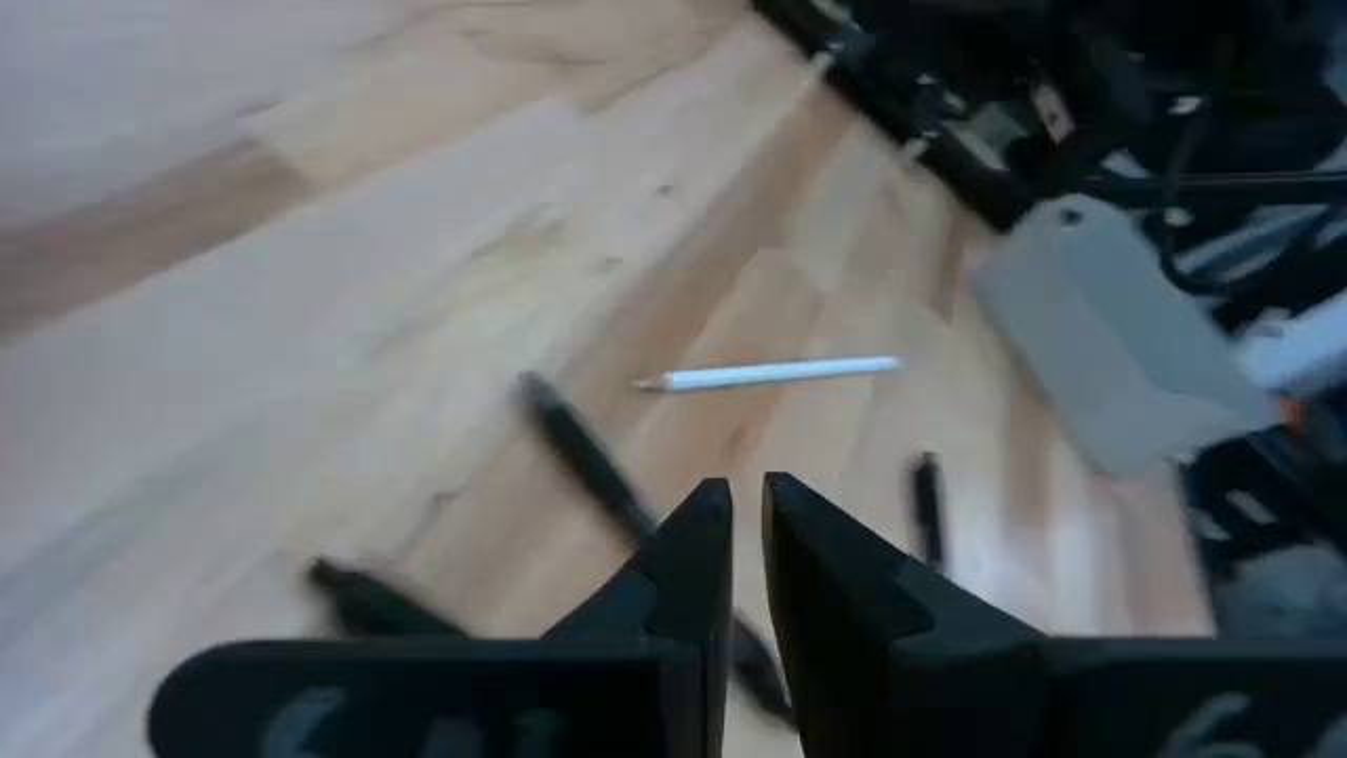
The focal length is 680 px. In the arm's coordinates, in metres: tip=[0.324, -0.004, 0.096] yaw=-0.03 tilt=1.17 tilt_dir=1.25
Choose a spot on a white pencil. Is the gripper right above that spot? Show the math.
White pencil: at (807, 369)
Spot straight below the gripper: (493, 683)
Offset right in the picture ≈ 0.120 m
Offset up in the picture ≈ 0.162 m
Picture right, in the arm's axes = (cos(yaw), sin(yaw)) = (cos(-0.03), sin(-0.03)) = (1.000, -0.030)
Picture up, in the arm's axes = (-sin(yaw), cos(yaw)) = (0.030, 1.000)
Move = offset right × picture right + offset up × picture up = 0.120 × (1.000, -0.030) + 0.162 × (0.030, 1.000) = (0.125, 0.158) m
Goal = tip + move = (0.324, -0.004) + (0.125, 0.158) = (0.449, 0.154) m
Length of the move = √(0.125² + 0.158²) = 0.201 m
Lined up (within 0.02 m)? 0.201 ≥ 0.02, so no
